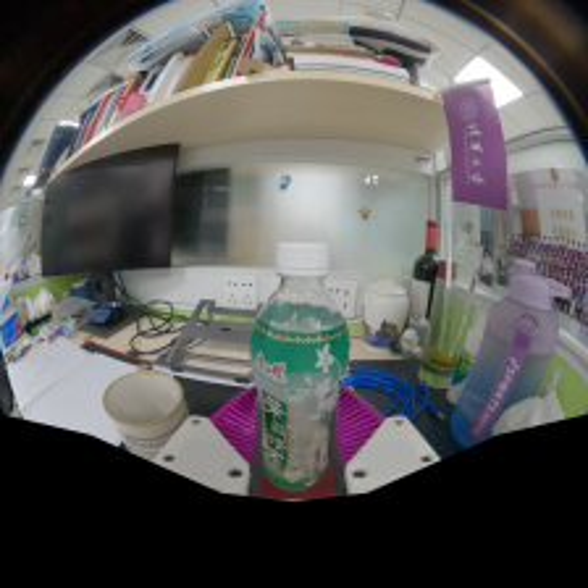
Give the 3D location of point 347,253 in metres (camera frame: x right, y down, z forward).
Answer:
(0.125, -0.094, 0.525)

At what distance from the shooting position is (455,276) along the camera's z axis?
31.1cm

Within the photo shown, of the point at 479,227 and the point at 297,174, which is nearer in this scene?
the point at 479,227

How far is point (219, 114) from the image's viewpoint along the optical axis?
1.035 feet

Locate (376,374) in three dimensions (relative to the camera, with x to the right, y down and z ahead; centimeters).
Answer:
(13.9, 13.7, 35.5)

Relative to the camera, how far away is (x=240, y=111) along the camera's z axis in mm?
315

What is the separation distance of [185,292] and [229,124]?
42.4cm

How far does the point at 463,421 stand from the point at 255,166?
0.631 meters

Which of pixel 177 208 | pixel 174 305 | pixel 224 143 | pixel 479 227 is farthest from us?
pixel 174 305

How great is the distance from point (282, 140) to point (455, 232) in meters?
0.427

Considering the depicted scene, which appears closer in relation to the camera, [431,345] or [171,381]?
[171,381]

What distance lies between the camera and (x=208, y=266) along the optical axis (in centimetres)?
54.4

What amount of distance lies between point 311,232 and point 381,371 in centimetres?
33.9

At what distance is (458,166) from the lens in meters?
0.226

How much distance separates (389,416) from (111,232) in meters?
0.706

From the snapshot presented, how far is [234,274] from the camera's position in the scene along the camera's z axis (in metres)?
0.529

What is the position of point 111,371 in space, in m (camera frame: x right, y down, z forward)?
(-0.321, 0.137, 0.284)

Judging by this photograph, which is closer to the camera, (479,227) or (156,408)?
(156,408)

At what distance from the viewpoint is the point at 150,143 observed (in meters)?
0.374

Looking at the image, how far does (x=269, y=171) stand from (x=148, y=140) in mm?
321

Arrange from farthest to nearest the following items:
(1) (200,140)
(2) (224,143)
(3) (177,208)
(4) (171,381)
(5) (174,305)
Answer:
(5) (174,305) > (3) (177,208) > (2) (224,143) > (1) (200,140) > (4) (171,381)

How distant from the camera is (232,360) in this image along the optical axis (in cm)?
38.1

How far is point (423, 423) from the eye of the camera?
0.770 feet
